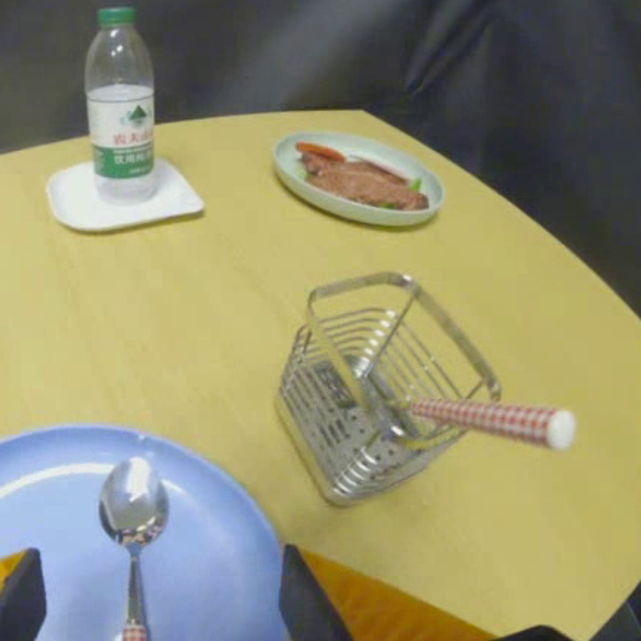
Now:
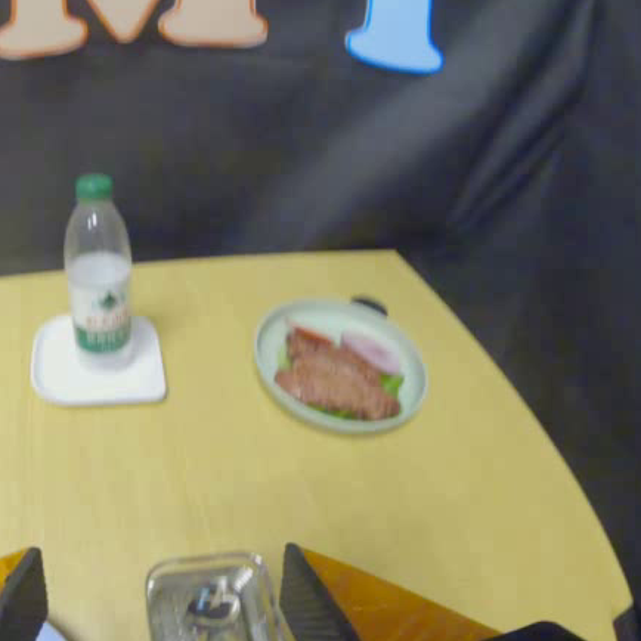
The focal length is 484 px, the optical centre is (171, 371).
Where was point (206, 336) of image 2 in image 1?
[219, 167]
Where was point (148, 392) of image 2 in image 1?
[186, 208]
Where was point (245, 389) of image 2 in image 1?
[278, 201]
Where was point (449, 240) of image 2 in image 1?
[407, 103]
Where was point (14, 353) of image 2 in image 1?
[24, 208]
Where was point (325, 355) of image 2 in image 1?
[344, 166]
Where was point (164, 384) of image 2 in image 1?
[200, 201]
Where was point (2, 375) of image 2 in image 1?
[17, 226]
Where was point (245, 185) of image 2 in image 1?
[217, 53]
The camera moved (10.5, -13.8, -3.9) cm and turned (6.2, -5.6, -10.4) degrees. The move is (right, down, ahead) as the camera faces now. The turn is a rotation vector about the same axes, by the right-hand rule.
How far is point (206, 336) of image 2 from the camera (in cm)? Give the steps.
In image 1: (219, 167)
Lens distortion: too large to triangulate
Depth by eye: about 55.9 cm
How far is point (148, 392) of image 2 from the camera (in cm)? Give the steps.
In image 1: (186, 208)
Lens distortion: too large to triangulate
Depth by eye: about 48.4 cm
